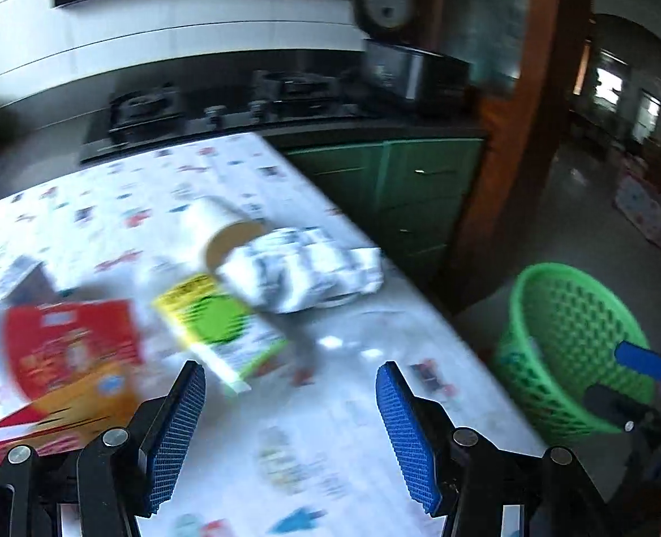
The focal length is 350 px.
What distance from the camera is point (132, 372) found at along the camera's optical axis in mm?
181

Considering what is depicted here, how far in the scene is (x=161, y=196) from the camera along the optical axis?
438 millimetres

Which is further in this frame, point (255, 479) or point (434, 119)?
point (434, 119)

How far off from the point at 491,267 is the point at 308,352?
1.24 meters

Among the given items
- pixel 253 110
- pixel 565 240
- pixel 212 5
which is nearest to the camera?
pixel 253 110

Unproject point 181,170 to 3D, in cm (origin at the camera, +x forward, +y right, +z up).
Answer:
(49.7, -23.0, 15.7)

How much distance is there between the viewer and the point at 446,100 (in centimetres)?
88.3

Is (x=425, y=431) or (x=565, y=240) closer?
(x=425, y=431)

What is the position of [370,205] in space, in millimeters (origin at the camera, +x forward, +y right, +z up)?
(938, 110, 170)

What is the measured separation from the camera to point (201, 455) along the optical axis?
0.20 meters

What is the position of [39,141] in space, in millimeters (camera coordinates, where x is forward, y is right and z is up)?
(647, -762, 355)

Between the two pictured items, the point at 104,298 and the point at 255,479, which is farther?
the point at 104,298

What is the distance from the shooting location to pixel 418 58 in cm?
78.4

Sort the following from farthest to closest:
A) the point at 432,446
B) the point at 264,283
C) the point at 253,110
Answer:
1. the point at 253,110
2. the point at 264,283
3. the point at 432,446

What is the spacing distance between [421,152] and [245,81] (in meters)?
0.62

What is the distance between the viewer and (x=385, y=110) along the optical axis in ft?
2.99

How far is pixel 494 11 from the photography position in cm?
81.9

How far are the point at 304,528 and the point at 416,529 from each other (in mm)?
75

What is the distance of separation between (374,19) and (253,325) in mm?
1071

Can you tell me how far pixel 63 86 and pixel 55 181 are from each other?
1.890 ft

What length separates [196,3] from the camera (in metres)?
0.78

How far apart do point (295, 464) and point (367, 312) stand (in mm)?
156

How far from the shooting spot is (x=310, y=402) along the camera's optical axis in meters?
0.25
